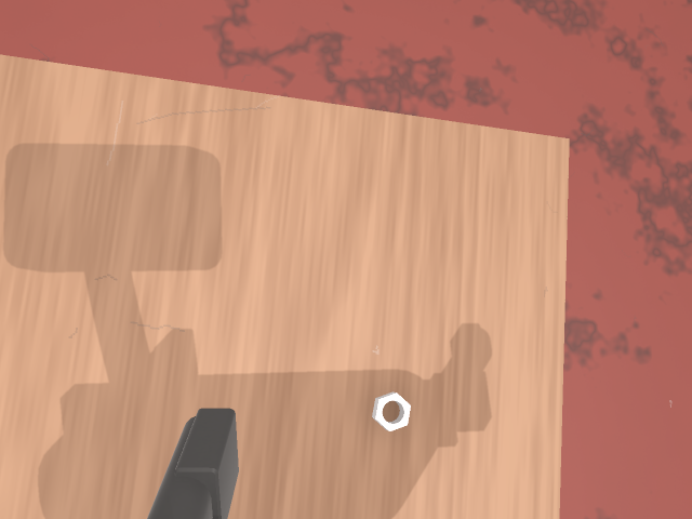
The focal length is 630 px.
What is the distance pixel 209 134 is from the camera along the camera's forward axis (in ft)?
0.83

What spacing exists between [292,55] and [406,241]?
9.1 cm

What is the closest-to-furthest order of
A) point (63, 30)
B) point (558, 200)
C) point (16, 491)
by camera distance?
point (16, 491) → point (63, 30) → point (558, 200)

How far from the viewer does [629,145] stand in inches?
11.23

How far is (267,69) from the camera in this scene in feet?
0.86

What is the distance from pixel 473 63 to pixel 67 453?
0.23 meters

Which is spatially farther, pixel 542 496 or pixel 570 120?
pixel 570 120

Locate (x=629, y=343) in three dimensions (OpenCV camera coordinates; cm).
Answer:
(12.1, 3.6, 27.1)

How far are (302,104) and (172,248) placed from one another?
0.260 feet

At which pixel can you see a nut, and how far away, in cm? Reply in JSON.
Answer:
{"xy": [402, 414], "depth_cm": 24.4}

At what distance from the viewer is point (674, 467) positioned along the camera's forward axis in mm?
266

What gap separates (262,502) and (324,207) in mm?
116

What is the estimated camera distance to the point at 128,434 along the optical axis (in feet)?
0.76

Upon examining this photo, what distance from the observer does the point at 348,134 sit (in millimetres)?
263

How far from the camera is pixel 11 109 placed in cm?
24.2

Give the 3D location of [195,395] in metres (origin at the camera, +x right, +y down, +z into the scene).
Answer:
(-0.057, 0.051, 0.238)

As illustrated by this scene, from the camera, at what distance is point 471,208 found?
0.27 metres
